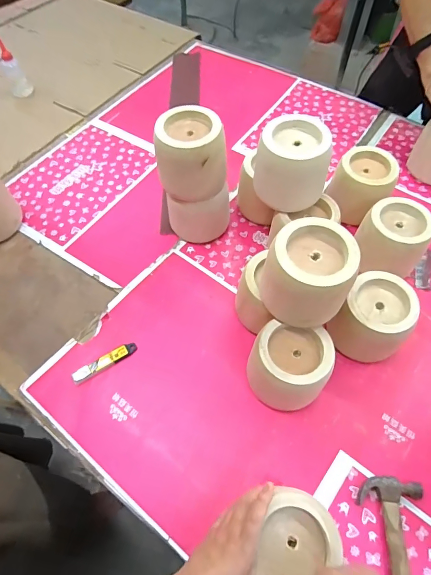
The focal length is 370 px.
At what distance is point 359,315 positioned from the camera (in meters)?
0.624

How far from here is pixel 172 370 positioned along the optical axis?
70.0 centimetres

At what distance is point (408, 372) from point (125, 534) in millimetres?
724

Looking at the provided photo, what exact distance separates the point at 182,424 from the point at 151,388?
0.087m

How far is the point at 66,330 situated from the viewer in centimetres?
74.7

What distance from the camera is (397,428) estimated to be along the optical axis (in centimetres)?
64.9

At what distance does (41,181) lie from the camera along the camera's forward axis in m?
0.987

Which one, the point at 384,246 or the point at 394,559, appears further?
the point at 384,246

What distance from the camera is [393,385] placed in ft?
2.255

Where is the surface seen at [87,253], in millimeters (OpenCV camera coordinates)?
(-292, -77, 849)

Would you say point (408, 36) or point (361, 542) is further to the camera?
point (408, 36)

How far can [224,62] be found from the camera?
4.191ft

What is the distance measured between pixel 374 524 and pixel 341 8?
8.593ft

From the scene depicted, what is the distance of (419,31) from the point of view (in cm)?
81.9

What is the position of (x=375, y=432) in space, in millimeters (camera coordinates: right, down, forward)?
(281, 254, 645)

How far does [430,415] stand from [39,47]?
163.7cm

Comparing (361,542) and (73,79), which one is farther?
(73,79)

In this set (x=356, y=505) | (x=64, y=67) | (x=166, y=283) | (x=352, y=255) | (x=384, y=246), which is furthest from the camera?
(x=64, y=67)

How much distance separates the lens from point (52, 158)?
1.033 meters

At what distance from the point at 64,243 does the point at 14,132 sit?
63.0 cm

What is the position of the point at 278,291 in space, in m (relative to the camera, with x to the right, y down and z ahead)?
(0.097, 0.007, 0.565)

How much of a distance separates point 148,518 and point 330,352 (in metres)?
0.392

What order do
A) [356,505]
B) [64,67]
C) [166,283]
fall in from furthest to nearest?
1. [64,67]
2. [166,283]
3. [356,505]
